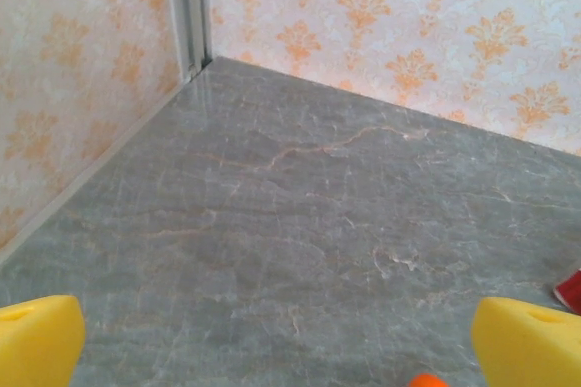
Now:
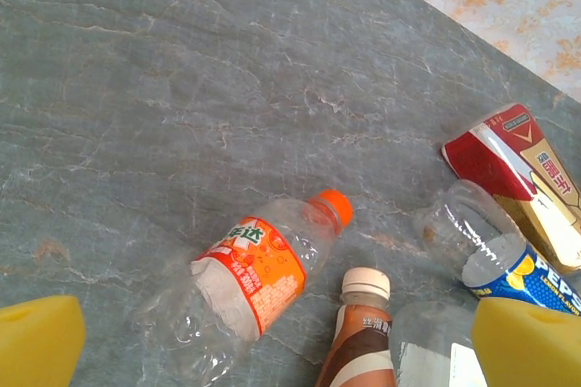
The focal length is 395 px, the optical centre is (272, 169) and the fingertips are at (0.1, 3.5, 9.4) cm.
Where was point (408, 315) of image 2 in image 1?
out of view
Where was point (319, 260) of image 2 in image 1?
out of view
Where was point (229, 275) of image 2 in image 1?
out of view
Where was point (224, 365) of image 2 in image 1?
out of view
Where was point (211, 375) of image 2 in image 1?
out of view
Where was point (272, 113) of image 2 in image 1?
[342, 285]
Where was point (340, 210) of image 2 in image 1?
out of view
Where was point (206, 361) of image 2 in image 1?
out of view
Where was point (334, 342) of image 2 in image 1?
out of view
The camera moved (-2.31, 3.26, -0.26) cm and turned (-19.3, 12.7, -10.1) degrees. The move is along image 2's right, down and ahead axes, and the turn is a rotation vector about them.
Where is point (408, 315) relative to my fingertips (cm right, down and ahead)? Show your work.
In image 1: out of view, so can't triangulate
Estimated depth ≈ 27.6 cm
Right of the camera = (x - centre x) * depth / focal length = (408 - 272) * 27.6 / 395 = 9.5 cm
Down from the camera = (y - centre y) * depth / focal length = (315 - 169) * 27.6 / 395 = 10.2 cm
From the fingertips = (right, down, depth) - fingertips = (9.5, 10.2, 27.6) - (0.1, 3.5, 9.4) = (9.4, 6.7, 18.2) cm
Between the fingers? no
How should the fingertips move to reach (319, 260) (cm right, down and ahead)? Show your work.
In image 1: out of view, so can't triangulate
Estimated depth ≈ 23.9 cm
Right of the camera = (x - centre x) * depth / focal length = (319 - 272) * 23.9 / 395 = 2.8 cm
Down from the camera = (y - centre y) * depth / focal length = (260 - 169) * 23.9 / 395 = 5.5 cm
From the fingertips = (right, down, depth) - fingertips = (2.8, 5.5, 23.9) - (0.1, 3.5, 9.4) = (2.7, 2.0, 14.5) cm
Between the fingers? no
